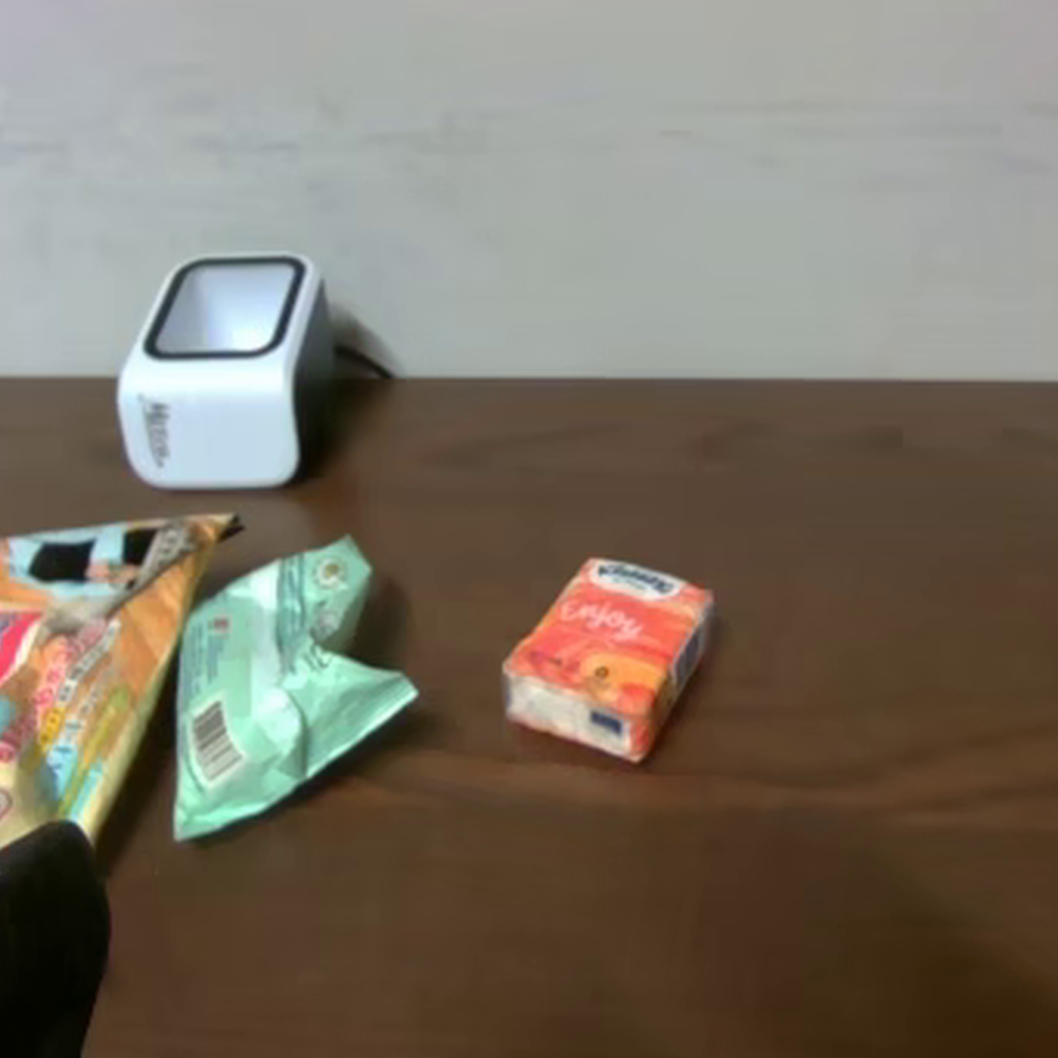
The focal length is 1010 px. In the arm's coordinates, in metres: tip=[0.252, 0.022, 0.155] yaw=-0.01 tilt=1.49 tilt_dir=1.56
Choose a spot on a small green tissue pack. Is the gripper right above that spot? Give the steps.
Small green tissue pack: at (283, 699)
Where the gripper would land: below the image
Offset right in the image ≈ -0.101 m
Offset up in the image ≈ 0.179 m
Image right, in the arm's axes = (cos(yaw), sin(yaw)) = (cos(-0.01), sin(-0.01)) = (1.000, -0.010)
Image up, in the arm's axes = (-sin(yaw), cos(yaw)) = (0.010, 1.000)
Move = offset right · image right + offset up · image up = -0.101 · (1.000, -0.010) + 0.179 · (0.010, 1.000) = (-0.099, 0.180) m
Goal = tip + move = (0.252, 0.022) + (-0.099, 0.180) = (0.153, 0.202) m
Length of the move = √((-0.099)² + 0.180²) = 0.205 m
Lined up (within 0.02 m)? 0.205 ≥ 0.02, so no
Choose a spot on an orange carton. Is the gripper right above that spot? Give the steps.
Orange carton: at (594, 674)
Where the gripper would land: below the image
Offset right in the image ≈ -0.006 m
Offset up in the image ≈ 0.200 m
Image right, in the arm's axes = (cos(yaw), sin(yaw)) = (cos(-0.01), sin(-0.01)) = (1.000, -0.010)
Image up, in the arm's axes = (-sin(yaw), cos(yaw)) = (0.010, 1.000)
Move = offset right · image right + offset up · image up = -0.006 · (1.000, -0.010) + 0.200 · (0.010, 1.000) = (-0.004, 0.200) m
Goal = tip + move = (0.252, 0.022) + (-0.004, 0.200) = (0.248, 0.222) m
Length of the move = √((-0.004)² + 0.200²) = 0.200 m
Lined up (within 0.02 m)? 0.200 ≥ 0.02, so no
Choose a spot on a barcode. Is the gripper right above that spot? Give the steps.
Barcode: at (215, 755)
Where the gripper would land: below the image
Offset right in the image ≈ -0.123 m
Offset up in the image ≈ 0.170 m
Image right, in the arm's axes = (cos(yaw), sin(yaw)) = (cos(-0.01), sin(-0.01)) = (1.000, -0.010)
Image up, in the arm's axes = (-sin(yaw), cos(yaw)) = (0.010, 1.000)
Move = offset right · image right + offset up · image up = -0.123 · (1.000, -0.010) + 0.170 · (0.010, 1.000) = (-0.121, 0.171) m
Goal = tip + move = (0.252, 0.022) + (-0.121, 0.171) = (0.131, 0.193) m
Length of the move = √((-0.121)² + 0.171²) = 0.209 m
Lined up (within 0.02 m)? 0.209 ≥ 0.02, so no
